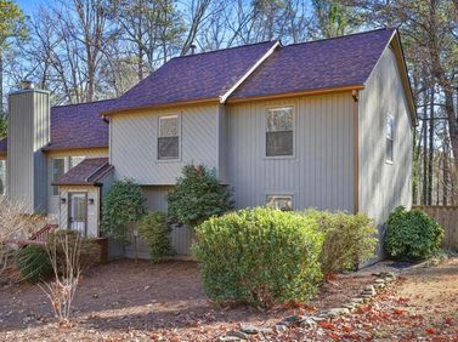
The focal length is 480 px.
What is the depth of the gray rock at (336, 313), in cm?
720.7
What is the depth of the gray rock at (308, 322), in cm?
663.3
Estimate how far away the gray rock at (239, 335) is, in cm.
605.9
